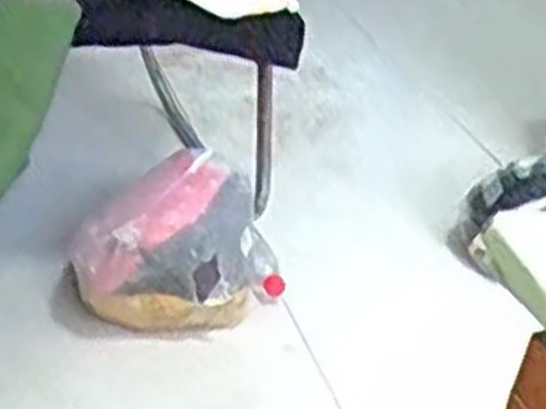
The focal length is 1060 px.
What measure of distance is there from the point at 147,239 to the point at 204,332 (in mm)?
175

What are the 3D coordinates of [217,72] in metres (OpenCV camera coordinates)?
(-0.127, -0.302, 2.434)

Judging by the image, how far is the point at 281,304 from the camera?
1.695 metres

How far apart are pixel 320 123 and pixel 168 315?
100.1 cm

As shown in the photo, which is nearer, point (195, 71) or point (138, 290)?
point (138, 290)

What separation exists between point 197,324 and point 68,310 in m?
0.192

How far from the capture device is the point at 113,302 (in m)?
1.489

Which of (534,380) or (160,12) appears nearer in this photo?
(534,380)

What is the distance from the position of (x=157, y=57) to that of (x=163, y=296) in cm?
80.7

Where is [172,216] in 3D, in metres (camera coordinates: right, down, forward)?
(-0.140, 0.016, 1.462)

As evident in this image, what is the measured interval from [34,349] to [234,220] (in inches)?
13.79

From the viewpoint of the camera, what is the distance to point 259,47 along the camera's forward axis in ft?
5.358

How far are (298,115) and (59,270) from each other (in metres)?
0.960

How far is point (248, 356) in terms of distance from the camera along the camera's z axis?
152.9 cm

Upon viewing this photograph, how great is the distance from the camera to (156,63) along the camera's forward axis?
2.200 m

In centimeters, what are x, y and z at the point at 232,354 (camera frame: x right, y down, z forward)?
(-5.8, 21.6, 151.7)

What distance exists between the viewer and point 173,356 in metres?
1.491

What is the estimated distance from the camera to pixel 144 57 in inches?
86.11

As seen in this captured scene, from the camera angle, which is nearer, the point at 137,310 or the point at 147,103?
the point at 137,310

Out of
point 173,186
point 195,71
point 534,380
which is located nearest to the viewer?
point 534,380

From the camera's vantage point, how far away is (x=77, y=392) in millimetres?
1411

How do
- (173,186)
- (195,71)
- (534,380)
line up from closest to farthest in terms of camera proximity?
(534,380)
(173,186)
(195,71)

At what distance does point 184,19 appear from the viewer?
151.3 cm
